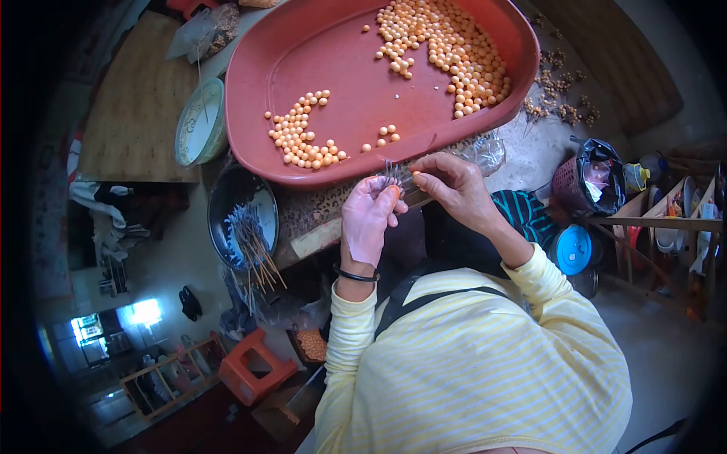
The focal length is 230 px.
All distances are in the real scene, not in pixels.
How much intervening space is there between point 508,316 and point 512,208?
518 mm

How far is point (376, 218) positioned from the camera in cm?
28.0

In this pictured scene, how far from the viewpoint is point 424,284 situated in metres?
0.35

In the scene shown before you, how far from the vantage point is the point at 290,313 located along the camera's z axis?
29.92 inches

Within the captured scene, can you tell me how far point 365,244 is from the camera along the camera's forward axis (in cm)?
27.4

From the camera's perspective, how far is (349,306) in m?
0.29

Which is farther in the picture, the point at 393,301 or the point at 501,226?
the point at 393,301

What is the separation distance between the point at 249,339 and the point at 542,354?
1180 millimetres

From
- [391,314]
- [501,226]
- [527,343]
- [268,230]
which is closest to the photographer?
[527,343]

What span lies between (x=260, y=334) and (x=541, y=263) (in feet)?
3.96

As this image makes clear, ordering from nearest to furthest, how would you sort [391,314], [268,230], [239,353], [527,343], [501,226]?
1. [527,343]
2. [501,226]
3. [391,314]
4. [268,230]
5. [239,353]

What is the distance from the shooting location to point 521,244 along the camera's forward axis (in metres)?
0.28

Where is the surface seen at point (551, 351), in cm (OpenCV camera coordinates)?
(16.6, 12.4, 16.5)

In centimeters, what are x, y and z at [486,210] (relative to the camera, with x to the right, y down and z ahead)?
(12.2, -2.0, 26.4)

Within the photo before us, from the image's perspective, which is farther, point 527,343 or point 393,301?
point 393,301

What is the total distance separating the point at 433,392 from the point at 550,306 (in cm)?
22.2

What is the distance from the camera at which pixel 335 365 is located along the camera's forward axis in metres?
0.31

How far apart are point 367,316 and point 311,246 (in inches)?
6.13

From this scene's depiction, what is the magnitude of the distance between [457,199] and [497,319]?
149 mm

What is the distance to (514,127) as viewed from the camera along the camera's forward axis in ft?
2.35

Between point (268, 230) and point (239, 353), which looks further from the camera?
point (239, 353)

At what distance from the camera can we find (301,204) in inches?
15.04

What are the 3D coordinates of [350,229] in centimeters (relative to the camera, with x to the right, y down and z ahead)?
(-4.3, 0.2, 28.2)
